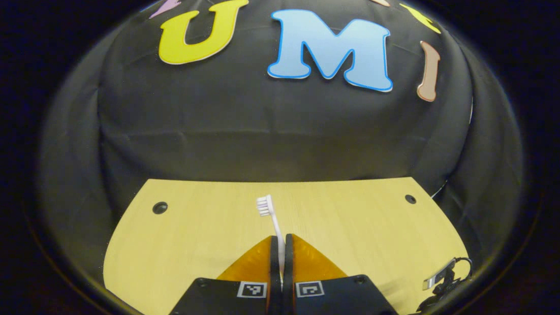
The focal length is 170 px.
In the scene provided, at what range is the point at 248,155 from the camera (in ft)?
1.667

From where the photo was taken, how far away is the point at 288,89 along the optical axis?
378 millimetres

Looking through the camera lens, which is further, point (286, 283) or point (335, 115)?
point (335, 115)

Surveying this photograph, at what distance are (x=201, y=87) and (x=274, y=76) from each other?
211 millimetres

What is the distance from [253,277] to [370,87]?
1.576ft

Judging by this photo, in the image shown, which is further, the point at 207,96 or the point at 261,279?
the point at 207,96

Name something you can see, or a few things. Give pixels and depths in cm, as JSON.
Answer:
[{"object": "pale wooden counter", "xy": [358, 225], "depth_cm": 37.3}]

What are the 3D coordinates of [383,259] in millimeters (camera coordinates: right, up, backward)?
(258, -275, -257)

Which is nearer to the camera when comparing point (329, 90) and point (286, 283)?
point (286, 283)

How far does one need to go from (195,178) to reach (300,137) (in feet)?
1.443

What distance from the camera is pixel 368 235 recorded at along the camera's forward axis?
33.8cm

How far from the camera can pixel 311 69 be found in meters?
0.345

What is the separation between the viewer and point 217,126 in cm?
44.9

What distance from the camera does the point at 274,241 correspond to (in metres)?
0.113

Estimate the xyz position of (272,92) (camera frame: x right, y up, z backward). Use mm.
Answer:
(-18, 190, -386)

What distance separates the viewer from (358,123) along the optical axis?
425mm

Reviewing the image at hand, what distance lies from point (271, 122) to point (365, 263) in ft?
1.546

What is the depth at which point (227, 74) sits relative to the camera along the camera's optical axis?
37.1cm
